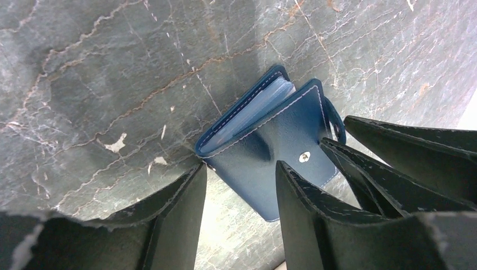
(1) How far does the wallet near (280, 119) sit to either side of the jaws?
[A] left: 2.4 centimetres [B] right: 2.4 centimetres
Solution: B
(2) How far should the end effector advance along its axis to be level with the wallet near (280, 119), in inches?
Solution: 0.6 inches
